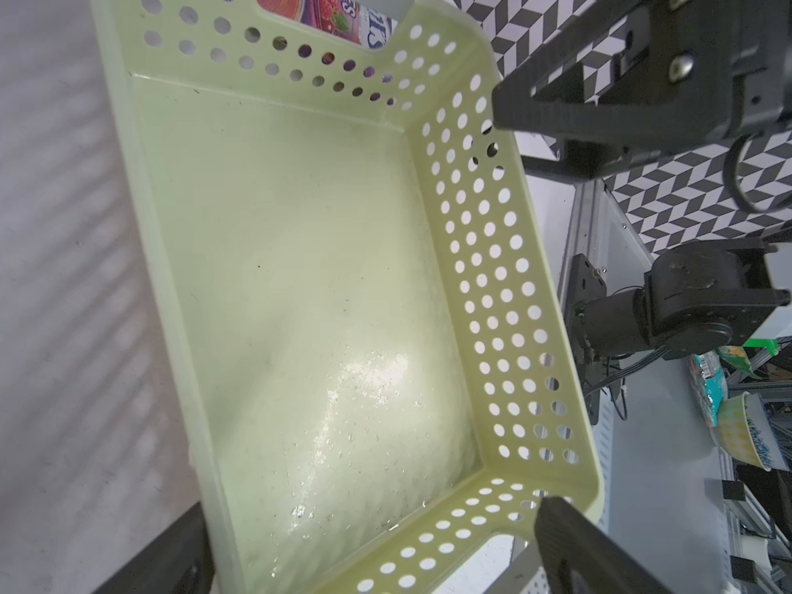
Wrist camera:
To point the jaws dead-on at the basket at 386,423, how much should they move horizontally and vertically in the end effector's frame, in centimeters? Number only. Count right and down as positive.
[+1.6, +6.6]
